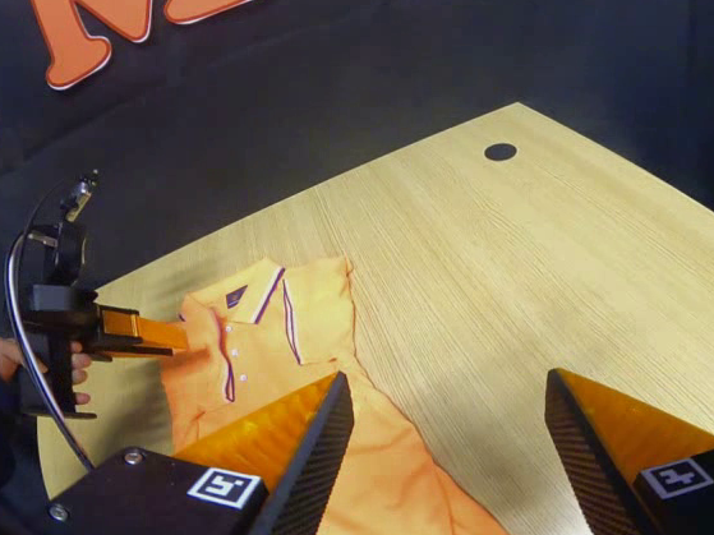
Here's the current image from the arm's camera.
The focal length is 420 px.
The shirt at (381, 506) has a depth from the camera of 29.0 cm.
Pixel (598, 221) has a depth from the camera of 42.7 cm.
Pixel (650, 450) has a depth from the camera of 7.8 cm.
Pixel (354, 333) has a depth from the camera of 44.7 cm.
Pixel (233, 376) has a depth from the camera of 44.6 cm.
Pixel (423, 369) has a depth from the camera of 38.4 cm.
